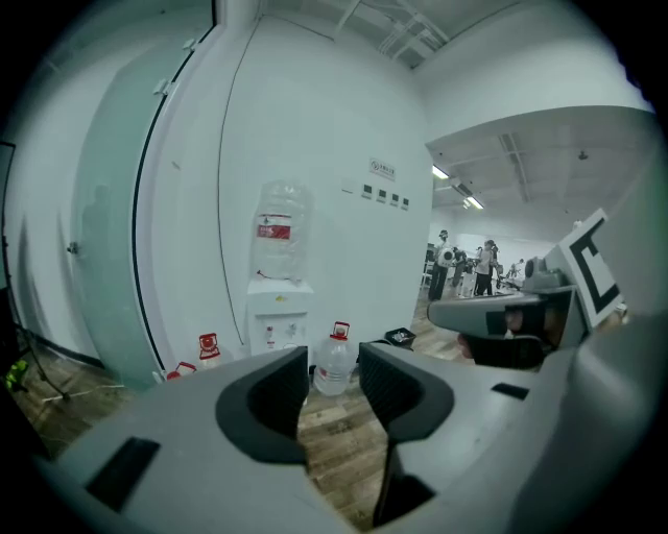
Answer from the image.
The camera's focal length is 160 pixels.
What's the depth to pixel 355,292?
It's roughly 1.138 metres from the lens.
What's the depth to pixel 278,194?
It's roughly 0.585 metres from the lens.
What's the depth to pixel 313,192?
It's roughly 0.858 metres from the lens.
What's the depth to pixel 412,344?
It's roughly 1.666 metres from the lens.
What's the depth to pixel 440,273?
It's roughly 3.388 metres from the lens.
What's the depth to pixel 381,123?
It's roughly 0.927 metres from the lens.
